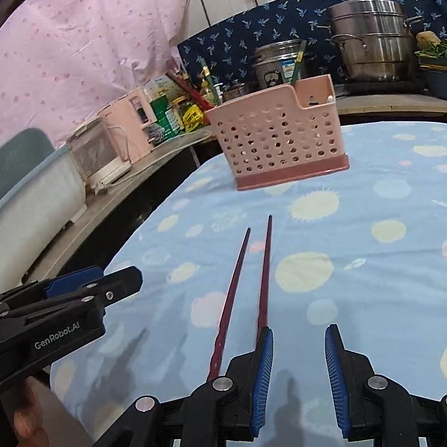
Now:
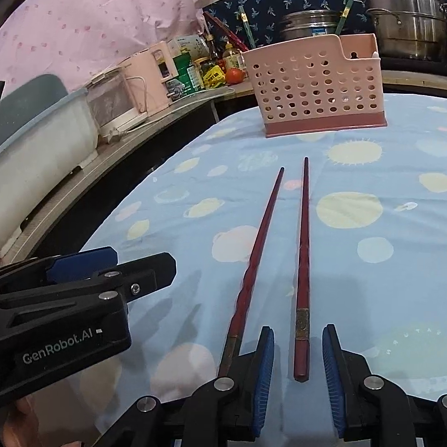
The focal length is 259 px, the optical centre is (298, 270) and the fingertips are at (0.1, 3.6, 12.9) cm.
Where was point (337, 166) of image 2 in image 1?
[297, 223]
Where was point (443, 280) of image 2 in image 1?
[380, 337]
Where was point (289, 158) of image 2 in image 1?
[256, 216]
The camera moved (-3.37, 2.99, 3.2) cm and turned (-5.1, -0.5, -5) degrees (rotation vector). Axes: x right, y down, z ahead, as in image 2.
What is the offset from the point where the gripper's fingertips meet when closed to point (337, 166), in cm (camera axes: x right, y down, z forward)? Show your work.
Same point in image 1: (297, 223)
Lens distortion: too large to triangulate
Depth ≈ 25.2 cm
Right of the camera ≈ 4.0 cm
Down from the camera ≈ -10.9 cm
Offset = (right, down, depth) - fingertips = (4.0, -10.9, 25.2) - (0.1, 3.6, 12.9) = (3.9, -14.5, 12.3) cm
Is that point where the fingertips would close? no
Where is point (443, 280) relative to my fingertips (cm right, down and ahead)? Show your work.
Same point in image 1: (380, 337)
Lens distortion: too large to triangulate
Depth ≈ 14.1 cm
Right of the camera ≈ 8.9 cm
Down from the camera ≈ 0.6 cm
Offset = (right, down, depth) - fingertips = (8.9, 0.6, 14.1) - (0.1, 3.6, 12.9) = (8.8, -3.0, 1.2) cm
Is that point where the fingertips would close? no
